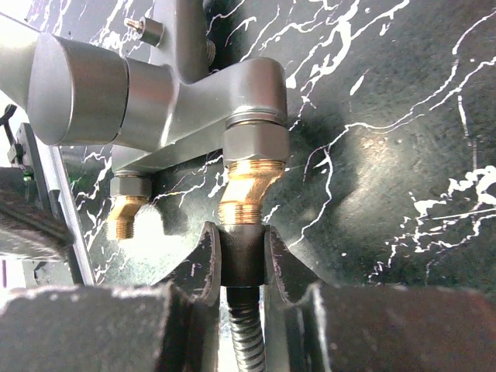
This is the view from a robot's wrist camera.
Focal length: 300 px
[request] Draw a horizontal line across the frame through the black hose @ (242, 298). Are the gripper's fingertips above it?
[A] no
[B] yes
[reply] [B]
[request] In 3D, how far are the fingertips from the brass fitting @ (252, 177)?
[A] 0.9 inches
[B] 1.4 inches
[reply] [B]
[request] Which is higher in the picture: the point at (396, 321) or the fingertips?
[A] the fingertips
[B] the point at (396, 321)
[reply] [A]
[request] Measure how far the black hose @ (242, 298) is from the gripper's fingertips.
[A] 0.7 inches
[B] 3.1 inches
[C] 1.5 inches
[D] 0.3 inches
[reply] [C]
